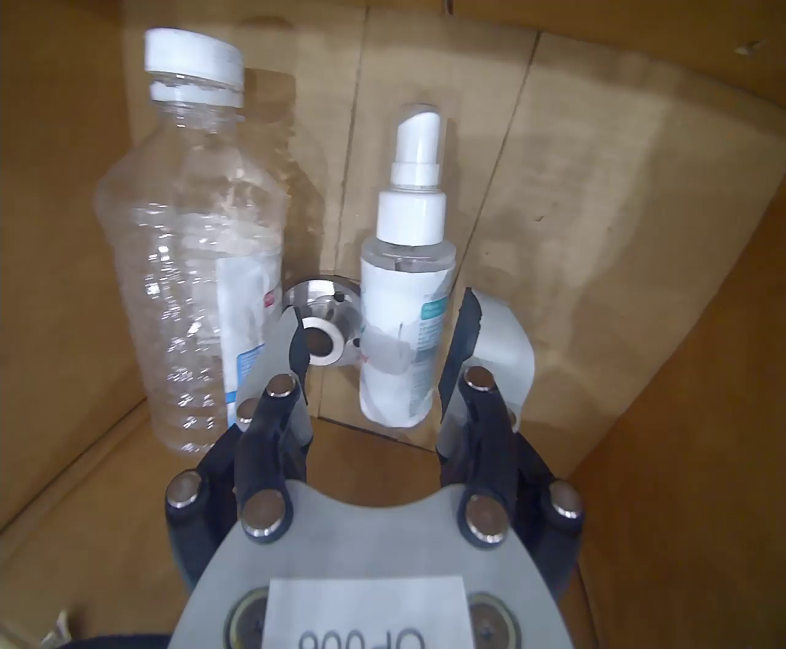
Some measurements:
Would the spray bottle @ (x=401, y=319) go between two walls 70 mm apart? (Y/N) Y
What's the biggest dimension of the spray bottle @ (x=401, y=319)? approximately 131 mm
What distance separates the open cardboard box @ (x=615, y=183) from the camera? approximately 106 mm
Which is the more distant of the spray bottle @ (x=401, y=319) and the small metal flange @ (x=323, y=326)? the small metal flange
